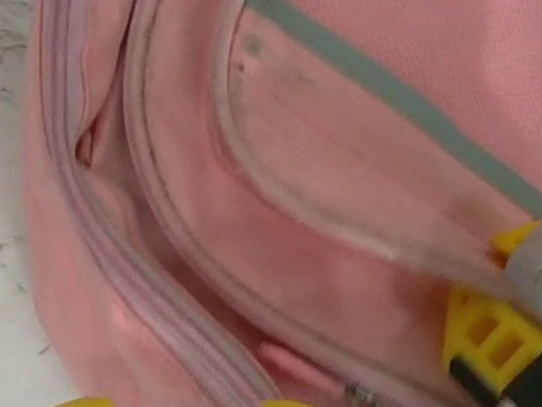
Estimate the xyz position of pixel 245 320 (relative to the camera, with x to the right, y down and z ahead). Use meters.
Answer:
(-0.008, 0.034, 0.196)

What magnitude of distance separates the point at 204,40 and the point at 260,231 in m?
0.057

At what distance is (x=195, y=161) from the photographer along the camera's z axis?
0.622 ft

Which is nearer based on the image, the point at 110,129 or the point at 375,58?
the point at 110,129

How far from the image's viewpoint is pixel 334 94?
206 millimetres

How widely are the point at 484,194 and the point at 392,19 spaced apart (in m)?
0.064

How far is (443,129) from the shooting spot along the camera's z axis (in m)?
0.224

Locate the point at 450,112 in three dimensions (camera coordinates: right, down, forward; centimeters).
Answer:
(5.7, -2.9, 22.5)

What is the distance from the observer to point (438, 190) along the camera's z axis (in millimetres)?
221

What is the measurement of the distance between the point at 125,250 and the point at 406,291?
0.306 ft

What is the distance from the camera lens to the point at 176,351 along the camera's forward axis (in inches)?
6.85

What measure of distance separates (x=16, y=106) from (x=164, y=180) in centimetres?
7.8

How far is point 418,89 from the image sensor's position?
220 millimetres

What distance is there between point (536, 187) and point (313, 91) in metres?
0.090

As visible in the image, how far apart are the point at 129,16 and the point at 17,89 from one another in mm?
69

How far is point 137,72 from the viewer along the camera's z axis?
0.183m

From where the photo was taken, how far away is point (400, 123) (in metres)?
0.216

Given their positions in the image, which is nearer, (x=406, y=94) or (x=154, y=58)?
(x=154, y=58)

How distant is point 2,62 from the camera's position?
22.7 cm

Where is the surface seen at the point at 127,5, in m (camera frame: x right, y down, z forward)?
(-0.039, -0.054, 0.182)
